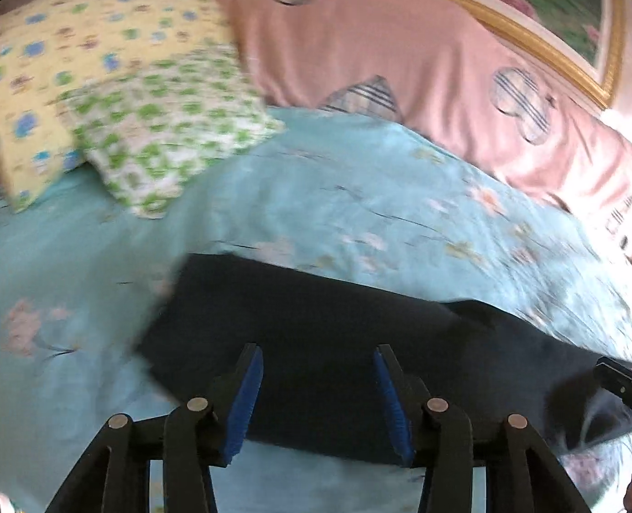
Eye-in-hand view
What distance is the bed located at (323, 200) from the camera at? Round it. 38 cm
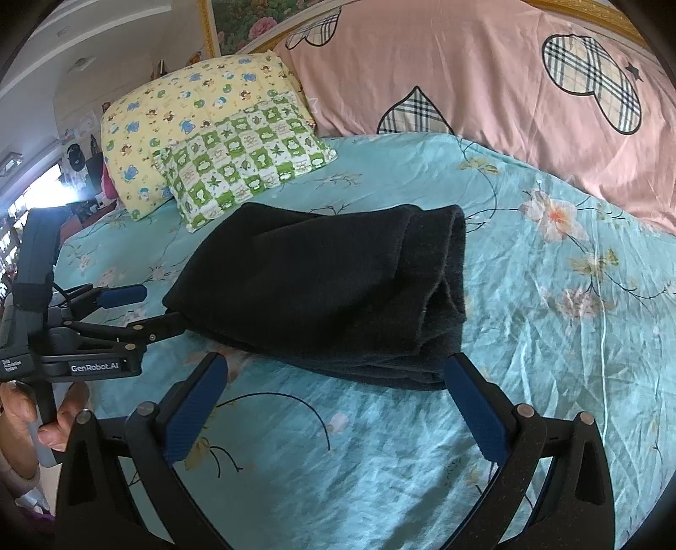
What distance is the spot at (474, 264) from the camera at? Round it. 24 cm
